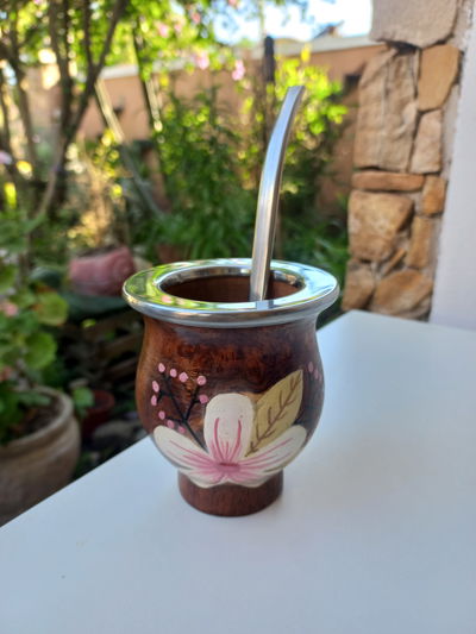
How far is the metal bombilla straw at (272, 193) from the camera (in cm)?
21.7
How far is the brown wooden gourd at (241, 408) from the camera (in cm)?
20.6
